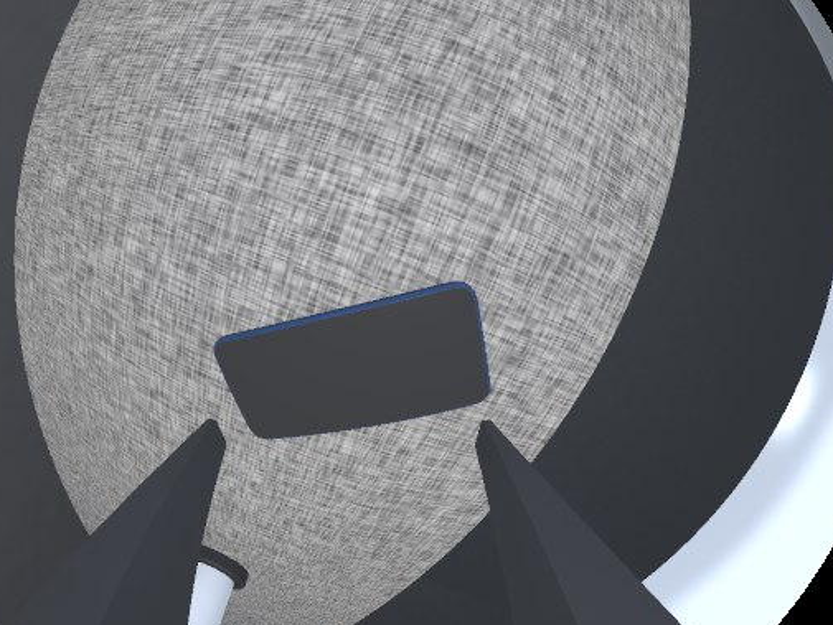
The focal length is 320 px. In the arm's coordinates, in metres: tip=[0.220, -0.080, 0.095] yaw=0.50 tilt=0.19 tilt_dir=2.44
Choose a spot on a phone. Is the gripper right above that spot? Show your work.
Phone: at (360, 363)
Spot straight below the gripper: (363, 354)
Gap right in the image ≈ -0.002 m
Gap up in the image ≈ -0.006 m
Image right, in the arm's axes = (cos(yaw), sin(yaw)) = (cos(0.50), sin(0.50)) = (0.878, 0.479)
Image up, in the arm's axes = (-sin(yaw), cos(yaw)) = (-0.479, 0.878)
Move = gap right × image right + gap up × image up = -0.002 × (0.878, 0.479) + (-0.006) × (-0.479, 0.878) = (0.001, -0.006) m
Goal = tip + move = (0.220, -0.080) + (0.001, -0.006) = (0.221, -0.086) m
Length of the move = √(0.001² + (-0.006)²) = 0.006 m
Lined up (within 0.02 m)? 0.006 < 0.02, so yes
